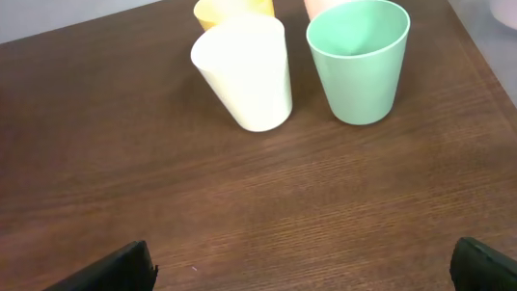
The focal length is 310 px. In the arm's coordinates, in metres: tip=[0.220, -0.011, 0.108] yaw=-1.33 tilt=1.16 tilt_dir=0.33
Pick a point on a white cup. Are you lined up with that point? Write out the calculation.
White cup: at (248, 71)
Where the gripper would land if lowered vertically: below the image
Offset right in the image ≈ -0.053 m
Offset up in the image ≈ 0.158 m
Image right, in the arm's axes = (cos(yaw), sin(yaw)) = (cos(-1.33), sin(-1.33)) = (0.238, -0.971)
Image up, in the arm's axes = (-sin(yaw), cos(yaw)) = (0.971, 0.238)
Move = offset right * image right + offset up * image up = -0.053 * (0.238, -0.971) + 0.158 * (0.971, 0.238) = (0.141, 0.089) m
New position = tip + move = (0.220, -0.011) + (0.141, 0.089) = (0.361, 0.078) m
Length of the move = sqrt(0.141^2 + 0.089^2) = 0.167 m
Lined up (within 0.02 m)? 0.167 >= 0.02, so no
